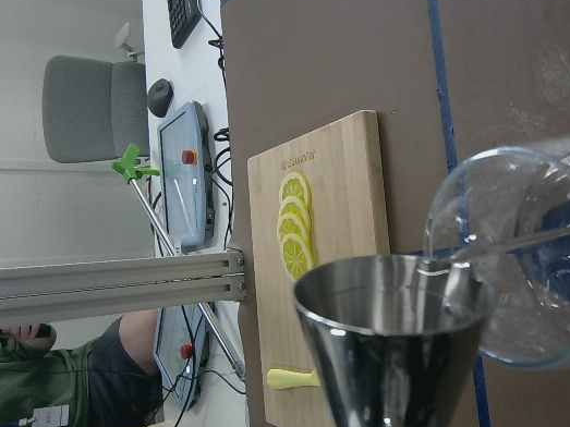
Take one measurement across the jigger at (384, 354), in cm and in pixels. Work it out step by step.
Actual span ≈ 5.3 cm
Edges: (313, 354), (475, 354)
Span in the image = 475 - 313 = 162 px
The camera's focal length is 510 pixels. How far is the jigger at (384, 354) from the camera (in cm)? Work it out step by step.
Depth = focal length · actual span / span in the image = 510 · 5.3 / 162 = 16.7 cm
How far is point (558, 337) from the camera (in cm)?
14.3
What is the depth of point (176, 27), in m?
1.184
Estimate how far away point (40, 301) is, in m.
0.541
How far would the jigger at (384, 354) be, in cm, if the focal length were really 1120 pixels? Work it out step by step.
Depth = focal length · actual span / span in the image = 1120 · 5.3 / 162 = 36.6 cm
